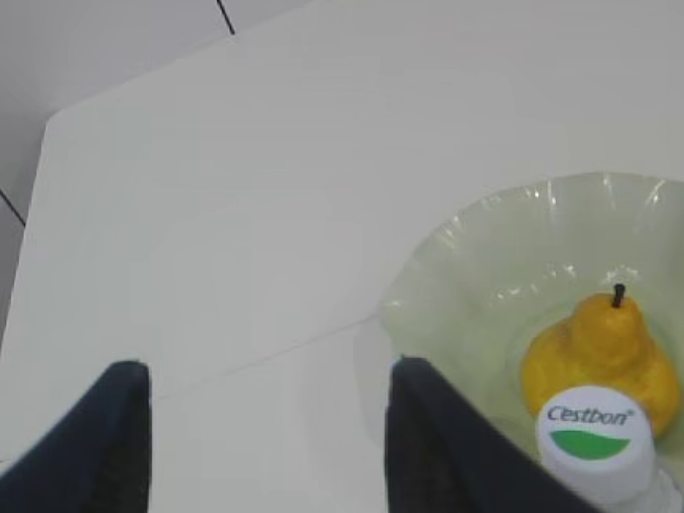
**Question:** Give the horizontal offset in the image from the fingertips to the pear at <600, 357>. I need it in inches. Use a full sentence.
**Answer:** The side offset from the fingertips to the pear at <600, 357> works out to 6.5 inches right.

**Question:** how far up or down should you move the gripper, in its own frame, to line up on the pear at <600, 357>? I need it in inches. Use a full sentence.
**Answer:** The TCP, moving up or down in the gripper's own frame to center on the pear at <600, 357>, needs to go 5.1 inches down.

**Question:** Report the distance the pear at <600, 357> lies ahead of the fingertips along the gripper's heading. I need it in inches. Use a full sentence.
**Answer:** Ignoring sideways offset, the pear at <600, 357> is ahead of the fingertips along the approach axis by 9.1 inches.

